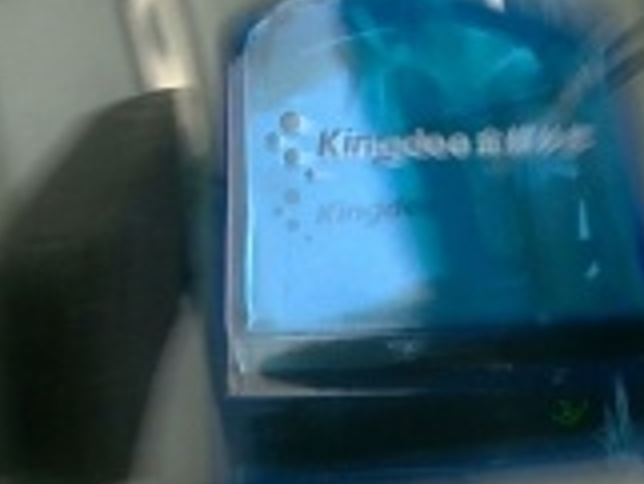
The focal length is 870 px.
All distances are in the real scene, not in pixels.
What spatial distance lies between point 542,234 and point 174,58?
0.264 feet

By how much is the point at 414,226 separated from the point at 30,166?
84 millimetres

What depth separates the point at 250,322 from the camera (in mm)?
97

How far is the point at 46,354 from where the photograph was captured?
0.07m

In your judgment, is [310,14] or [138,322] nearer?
[138,322]

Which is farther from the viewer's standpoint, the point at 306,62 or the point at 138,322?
the point at 306,62

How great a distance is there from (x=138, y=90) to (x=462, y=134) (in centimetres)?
7.3

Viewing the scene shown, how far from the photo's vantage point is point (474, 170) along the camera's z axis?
9.9 cm

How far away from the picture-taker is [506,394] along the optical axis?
97 millimetres

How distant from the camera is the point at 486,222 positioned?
9.8cm

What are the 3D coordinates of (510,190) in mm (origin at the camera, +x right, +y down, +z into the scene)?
(22, -6, 99)

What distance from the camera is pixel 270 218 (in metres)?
0.10

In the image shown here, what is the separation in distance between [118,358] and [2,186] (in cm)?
9.0

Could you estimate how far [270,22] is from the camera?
0.335 ft

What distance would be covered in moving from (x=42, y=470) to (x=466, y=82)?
0.197 ft

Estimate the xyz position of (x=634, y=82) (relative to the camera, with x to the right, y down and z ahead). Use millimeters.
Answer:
(53, -27, 144)

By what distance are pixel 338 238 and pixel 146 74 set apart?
0.231ft

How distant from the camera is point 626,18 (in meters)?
0.14

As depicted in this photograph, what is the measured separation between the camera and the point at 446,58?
0.10 metres

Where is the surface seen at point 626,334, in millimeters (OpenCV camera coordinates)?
(35, 10, 99)
